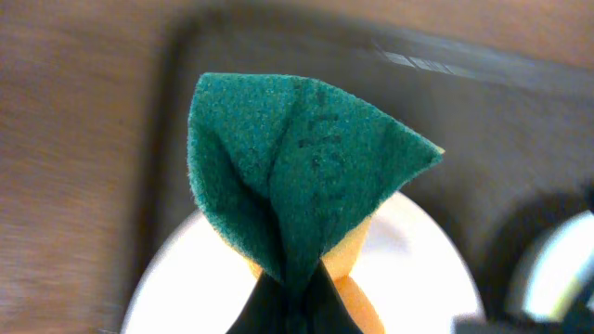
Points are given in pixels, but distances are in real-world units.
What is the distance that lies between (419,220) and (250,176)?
125 mm

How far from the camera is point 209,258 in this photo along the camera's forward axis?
0.156 meters

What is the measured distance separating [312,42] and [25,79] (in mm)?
170

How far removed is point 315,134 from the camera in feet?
0.294

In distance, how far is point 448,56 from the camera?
0.224 metres

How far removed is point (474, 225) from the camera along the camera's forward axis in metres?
0.209

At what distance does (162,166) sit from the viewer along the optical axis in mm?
172

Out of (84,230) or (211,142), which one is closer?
(211,142)

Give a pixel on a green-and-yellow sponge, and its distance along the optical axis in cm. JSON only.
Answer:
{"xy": [306, 176], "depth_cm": 8.8}

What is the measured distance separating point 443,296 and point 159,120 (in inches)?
7.89

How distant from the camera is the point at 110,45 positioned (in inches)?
7.07

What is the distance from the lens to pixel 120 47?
18.0 cm

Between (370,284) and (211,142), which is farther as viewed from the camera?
(370,284)

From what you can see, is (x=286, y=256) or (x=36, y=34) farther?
(x=36, y=34)

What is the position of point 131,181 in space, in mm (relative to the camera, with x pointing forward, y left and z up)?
(168, 93, -8)

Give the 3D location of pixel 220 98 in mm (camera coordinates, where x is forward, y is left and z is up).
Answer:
(90, 23, 21)

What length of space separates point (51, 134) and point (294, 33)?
156 mm

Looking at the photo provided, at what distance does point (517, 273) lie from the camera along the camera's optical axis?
0.209m
